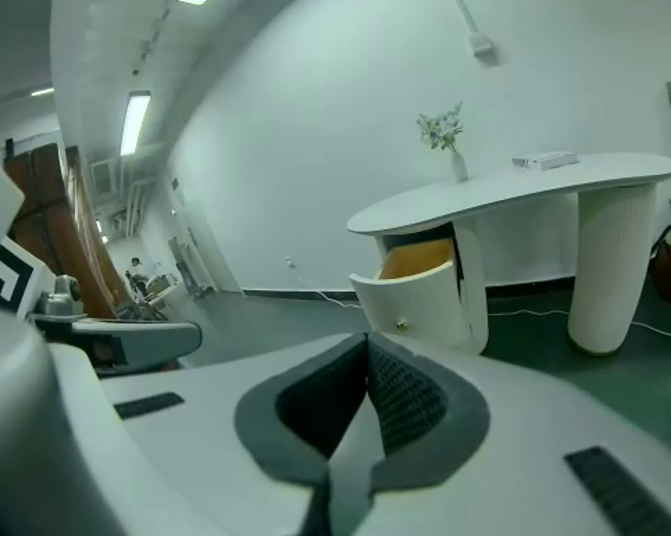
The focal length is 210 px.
1. Any idea how far the surface at (313, 89) is from the surface at (403, 154)? Report lengths in centimeters. Leave out the unit.
70.0
2. At which pixel can you see the drawer, and how far away, in centimeters? Not visible? Then just say 'absent'.
(423, 289), 40.6 cm
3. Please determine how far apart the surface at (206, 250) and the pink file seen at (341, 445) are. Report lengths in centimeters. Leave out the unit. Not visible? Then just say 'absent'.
absent
